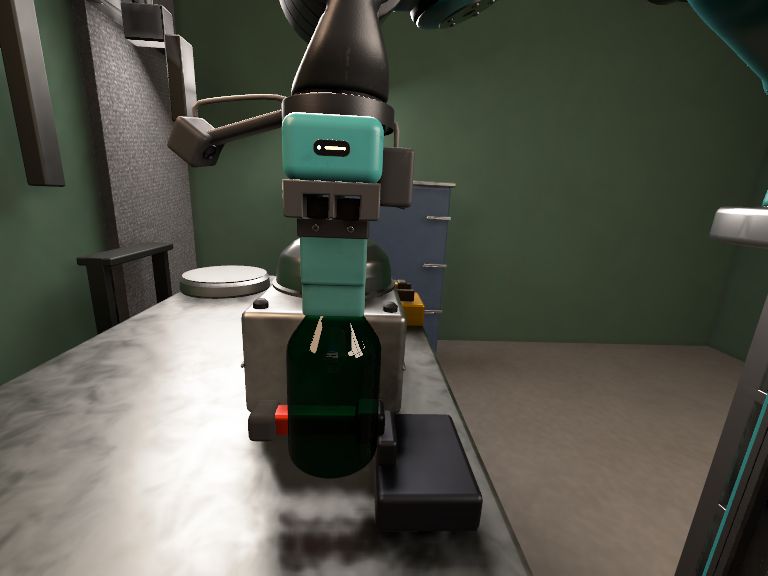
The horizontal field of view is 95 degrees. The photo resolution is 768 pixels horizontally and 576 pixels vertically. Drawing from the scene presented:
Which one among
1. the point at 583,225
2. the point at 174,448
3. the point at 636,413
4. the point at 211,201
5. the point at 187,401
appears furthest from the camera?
the point at 583,225

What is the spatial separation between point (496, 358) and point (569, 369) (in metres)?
0.540

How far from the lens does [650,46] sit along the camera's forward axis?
265.4 centimetres

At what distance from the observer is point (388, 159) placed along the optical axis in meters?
0.217

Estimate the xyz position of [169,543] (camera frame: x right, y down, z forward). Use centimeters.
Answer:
(-22.8, 27.1, 37.6)

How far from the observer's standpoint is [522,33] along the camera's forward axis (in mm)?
2589

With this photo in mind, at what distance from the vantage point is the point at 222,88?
2.580m

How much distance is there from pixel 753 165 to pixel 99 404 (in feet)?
14.430

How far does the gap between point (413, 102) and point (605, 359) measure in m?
2.577

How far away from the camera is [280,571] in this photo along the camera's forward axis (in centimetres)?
35.3

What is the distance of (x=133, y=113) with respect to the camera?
2039mm

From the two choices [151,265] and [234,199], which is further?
[234,199]

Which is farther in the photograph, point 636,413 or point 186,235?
point 186,235

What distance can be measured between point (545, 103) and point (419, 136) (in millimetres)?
998

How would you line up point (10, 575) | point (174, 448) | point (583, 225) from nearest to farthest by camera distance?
point (10, 575)
point (174, 448)
point (583, 225)

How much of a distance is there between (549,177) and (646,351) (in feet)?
5.846

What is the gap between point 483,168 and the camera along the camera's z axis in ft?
9.242

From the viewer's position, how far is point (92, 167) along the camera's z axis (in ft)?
6.111

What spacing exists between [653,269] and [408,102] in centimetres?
254.7

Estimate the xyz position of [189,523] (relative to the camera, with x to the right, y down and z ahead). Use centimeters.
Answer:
(-21.9, 26.6, 39.9)

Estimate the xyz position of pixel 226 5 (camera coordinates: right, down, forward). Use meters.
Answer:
(-1.092, -1.958, 2.452)

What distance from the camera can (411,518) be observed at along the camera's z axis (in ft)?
1.285

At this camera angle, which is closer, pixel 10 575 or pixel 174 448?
pixel 10 575
